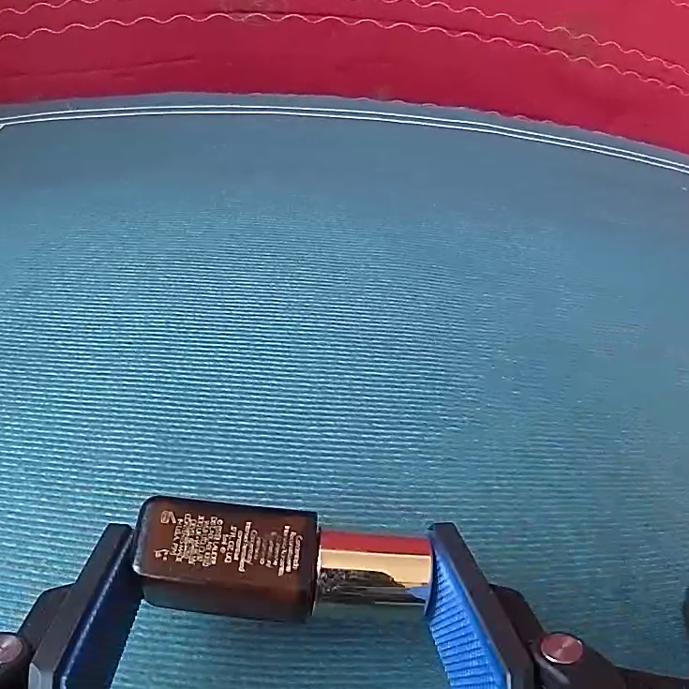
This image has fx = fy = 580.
<question>Turning the picture a quarter turn counterclockwise, is the small dark bottle located at column 230, row 559 then above or below the shiny metal cap located at column 372, row 573?</question>
<answer>Below.</answer>
<question>From the camera's view, a person staring at the small dark bottle located at column 230, row 559 hears 'look at the shiny metal cap located at column 372, row 573'. Which way do they turn, left or right?</question>
<answer>Right.</answer>
